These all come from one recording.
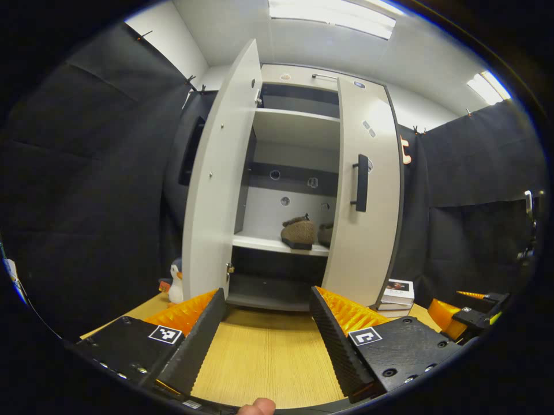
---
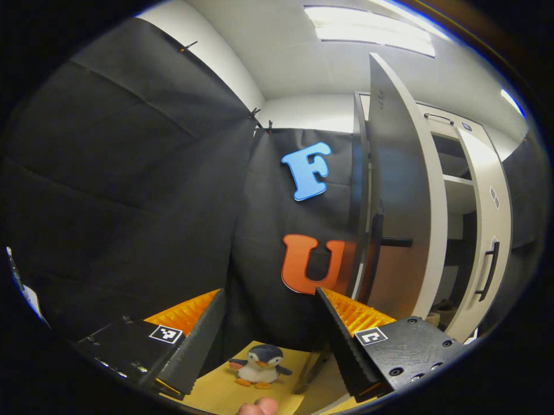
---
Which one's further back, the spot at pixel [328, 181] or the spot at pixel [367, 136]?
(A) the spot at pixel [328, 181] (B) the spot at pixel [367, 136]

A

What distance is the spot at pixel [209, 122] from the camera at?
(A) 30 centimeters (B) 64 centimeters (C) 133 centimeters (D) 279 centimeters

B

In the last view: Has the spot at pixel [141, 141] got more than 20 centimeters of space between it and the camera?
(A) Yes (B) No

A

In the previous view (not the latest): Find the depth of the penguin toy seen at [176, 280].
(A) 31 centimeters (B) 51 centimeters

B

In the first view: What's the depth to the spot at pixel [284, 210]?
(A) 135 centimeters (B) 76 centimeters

B

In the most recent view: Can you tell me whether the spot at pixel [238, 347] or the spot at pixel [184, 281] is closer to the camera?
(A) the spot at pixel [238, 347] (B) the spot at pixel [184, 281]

B

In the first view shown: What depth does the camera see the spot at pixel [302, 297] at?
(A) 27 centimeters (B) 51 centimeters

B

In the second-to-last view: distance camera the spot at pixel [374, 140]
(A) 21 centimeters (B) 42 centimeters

B

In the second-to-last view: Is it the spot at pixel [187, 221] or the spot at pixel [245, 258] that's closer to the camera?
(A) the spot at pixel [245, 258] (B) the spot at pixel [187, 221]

B

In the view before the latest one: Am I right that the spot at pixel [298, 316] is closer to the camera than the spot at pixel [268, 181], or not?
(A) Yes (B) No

A

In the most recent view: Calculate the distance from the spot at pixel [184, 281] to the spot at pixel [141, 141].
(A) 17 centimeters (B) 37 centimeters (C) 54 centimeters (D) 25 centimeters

C

